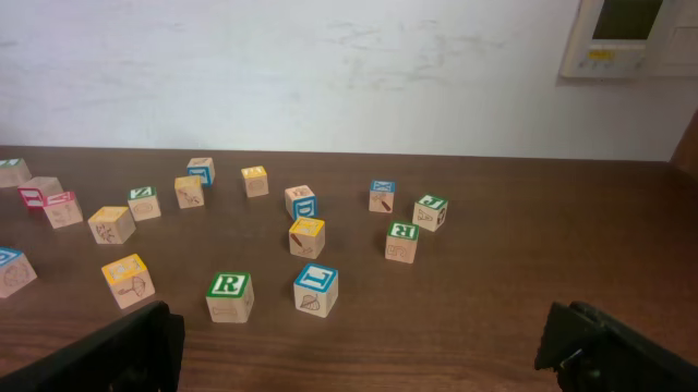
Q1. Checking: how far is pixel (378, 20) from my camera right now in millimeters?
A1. ~537 mm

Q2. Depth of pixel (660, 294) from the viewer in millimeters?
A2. ~353 mm

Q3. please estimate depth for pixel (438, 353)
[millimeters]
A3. ~287 mm

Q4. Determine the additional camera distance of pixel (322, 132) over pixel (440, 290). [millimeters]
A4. ~275 mm

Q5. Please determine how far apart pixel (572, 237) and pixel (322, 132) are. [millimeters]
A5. ~409 mm

